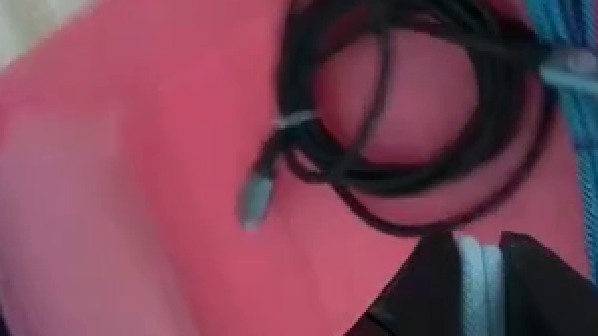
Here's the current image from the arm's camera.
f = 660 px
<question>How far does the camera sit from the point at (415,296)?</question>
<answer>7.9 cm</answer>
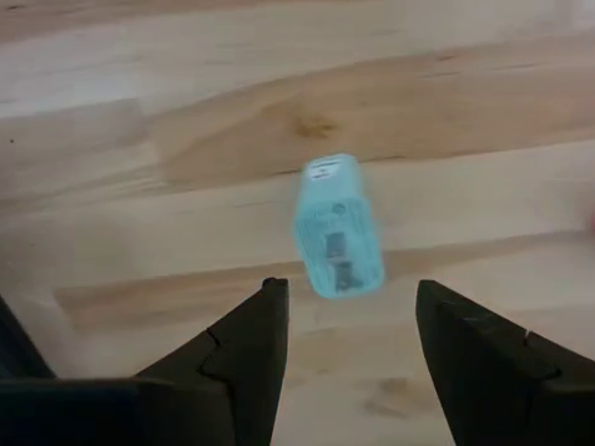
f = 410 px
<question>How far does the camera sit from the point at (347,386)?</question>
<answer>25.2 cm</answer>
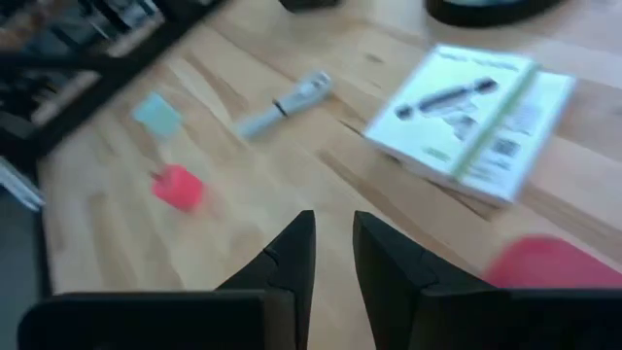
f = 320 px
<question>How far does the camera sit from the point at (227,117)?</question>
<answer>40.0 cm</answer>
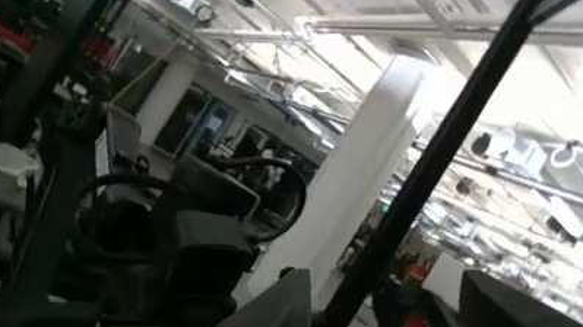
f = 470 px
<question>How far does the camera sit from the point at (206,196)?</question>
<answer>34.6 cm</answer>
